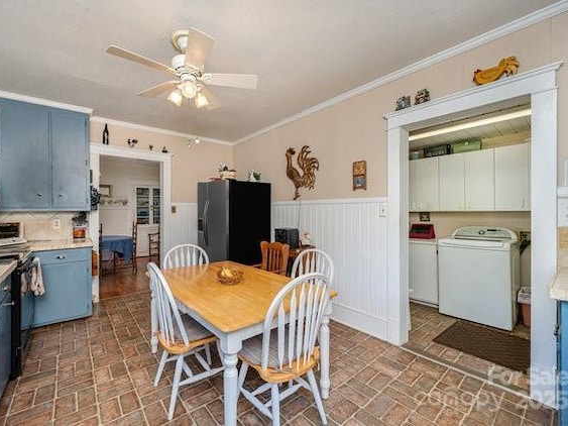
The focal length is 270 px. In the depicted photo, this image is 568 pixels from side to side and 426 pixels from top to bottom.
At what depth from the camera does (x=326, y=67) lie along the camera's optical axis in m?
2.41

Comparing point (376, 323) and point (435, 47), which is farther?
point (376, 323)

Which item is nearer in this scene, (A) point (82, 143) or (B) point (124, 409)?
(B) point (124, 409)

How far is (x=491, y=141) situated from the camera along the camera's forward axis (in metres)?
3.86

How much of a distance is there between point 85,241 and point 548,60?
14.5 ft

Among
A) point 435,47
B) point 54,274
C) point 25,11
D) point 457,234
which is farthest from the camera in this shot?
point 457,234

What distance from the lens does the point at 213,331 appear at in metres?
1.37

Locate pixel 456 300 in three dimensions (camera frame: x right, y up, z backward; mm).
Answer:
(1994, -1015, -3254)

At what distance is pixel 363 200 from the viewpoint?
2846mm

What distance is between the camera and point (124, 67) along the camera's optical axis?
229 centimetres

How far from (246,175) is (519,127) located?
369 cm

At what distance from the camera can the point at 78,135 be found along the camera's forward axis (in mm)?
3141

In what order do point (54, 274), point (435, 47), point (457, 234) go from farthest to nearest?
point (457, 234), point (54, 274), point (435, 47)

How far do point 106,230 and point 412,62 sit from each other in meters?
7.07

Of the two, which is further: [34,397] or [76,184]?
[76,184]

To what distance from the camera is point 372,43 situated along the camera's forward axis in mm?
2091

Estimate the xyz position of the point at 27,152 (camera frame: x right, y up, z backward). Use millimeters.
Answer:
(-2858, 668, -2841)

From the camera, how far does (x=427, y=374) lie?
2132 millimetres

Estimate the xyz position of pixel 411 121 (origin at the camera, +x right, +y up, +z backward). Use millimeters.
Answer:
(1118, 809, -2457)

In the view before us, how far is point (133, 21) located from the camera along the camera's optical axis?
173 cm

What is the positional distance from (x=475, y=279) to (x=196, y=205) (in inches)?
157

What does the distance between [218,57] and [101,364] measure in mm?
2681

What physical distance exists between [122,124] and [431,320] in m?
4.72
